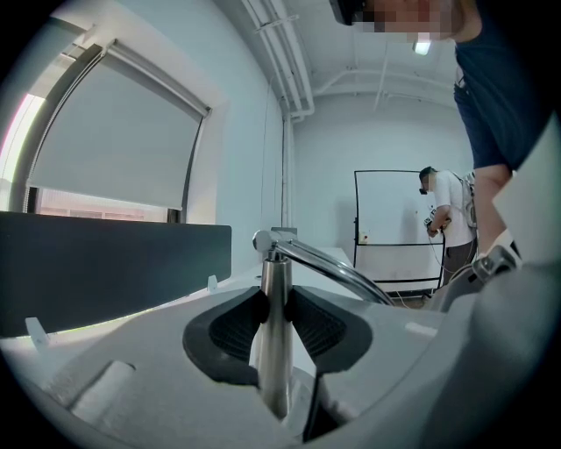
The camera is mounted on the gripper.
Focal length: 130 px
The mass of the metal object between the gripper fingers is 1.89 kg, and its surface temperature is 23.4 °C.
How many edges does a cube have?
A cube has twelve edges.
What's the camera's distance to the whiteboard located at (394, 224) in centimetres?
127.0
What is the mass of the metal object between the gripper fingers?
The mass of the metal object is 1.89 kg.
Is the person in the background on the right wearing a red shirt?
No, the person in the background on the right is wearing a white shirt.
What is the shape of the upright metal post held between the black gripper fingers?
The upright metal post is cylindrical.
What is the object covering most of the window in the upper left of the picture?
A pale roller blind
